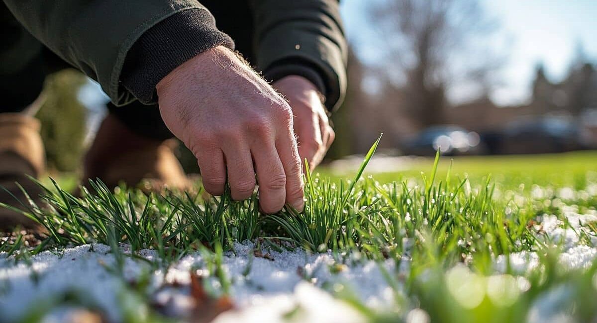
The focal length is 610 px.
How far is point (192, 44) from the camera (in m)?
0.477
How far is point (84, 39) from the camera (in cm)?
50.0
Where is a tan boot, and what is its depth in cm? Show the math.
Pixel: (132, 159)
Endpoints: (92, 147), (188, 180)
Span in pixels = sqrt((188 - 92)^2 + (180 - 147)^2) = 102 px
Real span ≈ 14.9 cm
Depth = focal length * real span / span in pixels = 610 * 14.9 / 102 = 89.1 cm
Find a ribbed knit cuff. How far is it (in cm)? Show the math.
Pixel: (169, 50)
Endpoints: (122, 84), (213, 17)
Span in pixels = sqrt((213 - 122)^2 + (84 - 17)^2) = 113 px
Real span ≈ 9.0 cm
Depth = focal length * real span / span in pixels = 610 * 9.0 / 113 = 48.6 cm
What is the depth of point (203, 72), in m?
0.469
